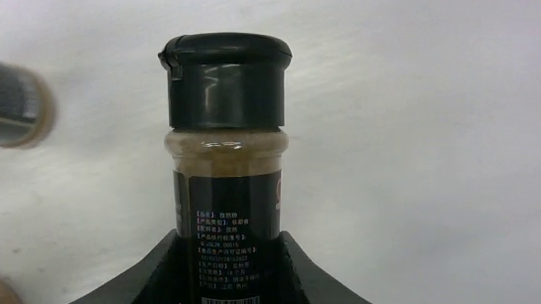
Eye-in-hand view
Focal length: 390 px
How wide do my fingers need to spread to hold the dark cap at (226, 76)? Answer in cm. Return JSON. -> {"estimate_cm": 3.4}
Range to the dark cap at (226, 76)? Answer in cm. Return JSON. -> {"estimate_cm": 10.8}
